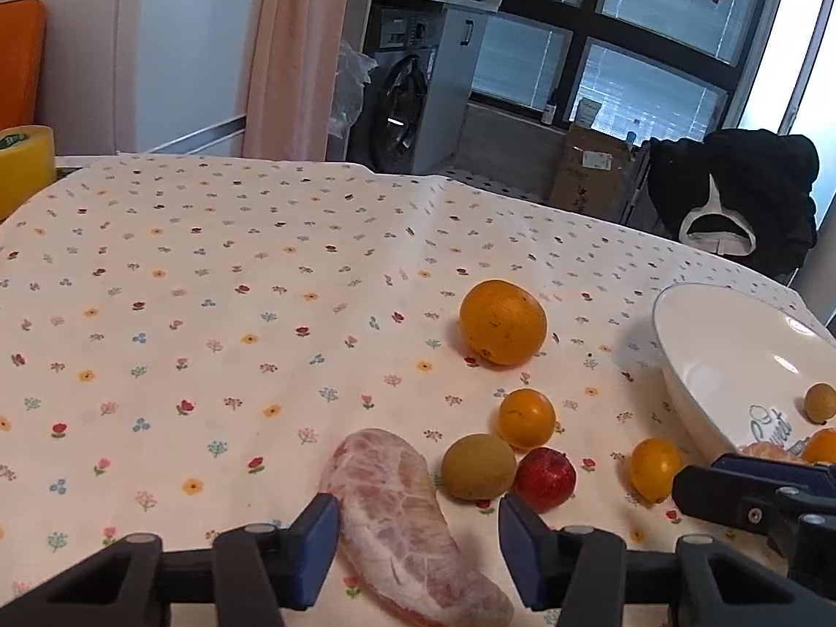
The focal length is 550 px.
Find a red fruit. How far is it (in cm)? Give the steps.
Position in the image: (546, 476)
Edges: (523, 457), (566, 500)
Apparent size = √((566 - 523)² + (500 - 457)²) = 61 px
Actual size ≈ 2.4 cm
Depth = focal length · actual size / apparent size = 550 · 2.4 / 61 = 21.6 cm
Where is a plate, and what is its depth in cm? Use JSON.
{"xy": [741, 365], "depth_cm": 31.2}
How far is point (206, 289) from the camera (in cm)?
27.4
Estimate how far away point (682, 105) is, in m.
2.27
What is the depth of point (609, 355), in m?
0.30
